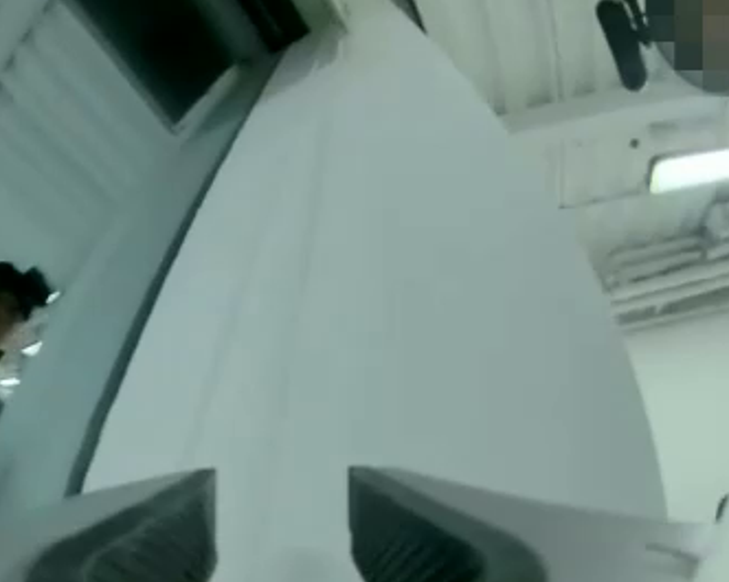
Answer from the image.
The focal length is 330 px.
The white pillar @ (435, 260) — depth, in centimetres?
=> Somewhere near 21.4 cm.
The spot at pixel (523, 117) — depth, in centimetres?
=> Somewhere near 143.0 cm.
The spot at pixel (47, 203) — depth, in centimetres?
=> Somewhere near 162.2 cm.
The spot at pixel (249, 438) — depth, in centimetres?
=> Somewhere near 17.3 cm.
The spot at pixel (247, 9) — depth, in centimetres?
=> Somewhere near 81.2 cm.
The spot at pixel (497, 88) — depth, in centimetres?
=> Somewhere near 139.4 cm.
